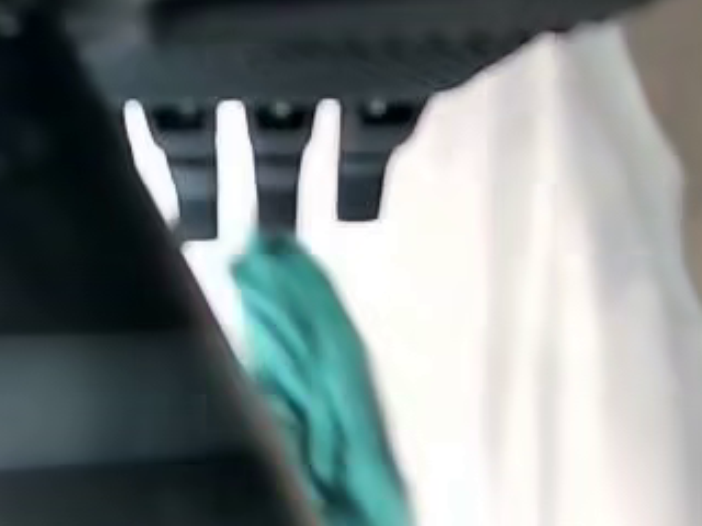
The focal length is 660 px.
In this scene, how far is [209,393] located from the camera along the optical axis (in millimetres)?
74

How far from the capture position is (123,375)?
0.067 m

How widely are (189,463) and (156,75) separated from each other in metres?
0.046

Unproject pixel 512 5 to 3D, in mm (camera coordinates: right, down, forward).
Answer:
(15, -25, 65)

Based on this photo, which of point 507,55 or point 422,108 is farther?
point 422,108

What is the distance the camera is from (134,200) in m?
0.067

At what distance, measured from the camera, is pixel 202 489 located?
0.249 ft

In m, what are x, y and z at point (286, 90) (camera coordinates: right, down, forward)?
(-0.009, -0.022, 0.084)

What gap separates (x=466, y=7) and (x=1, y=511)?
0.231 ft

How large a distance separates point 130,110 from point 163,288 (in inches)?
1.97

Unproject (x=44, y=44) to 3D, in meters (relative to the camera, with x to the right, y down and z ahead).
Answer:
(-0.031, -0.022, 0.062)

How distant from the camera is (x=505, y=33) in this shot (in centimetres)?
7.0

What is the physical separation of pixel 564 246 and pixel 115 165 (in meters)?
0.345

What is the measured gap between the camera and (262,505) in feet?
0.272

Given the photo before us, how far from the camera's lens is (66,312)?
0.207 feet

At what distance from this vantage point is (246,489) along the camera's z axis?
8.1 centimetres

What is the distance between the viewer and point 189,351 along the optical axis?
0.234 feet

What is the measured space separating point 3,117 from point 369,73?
0.136ft
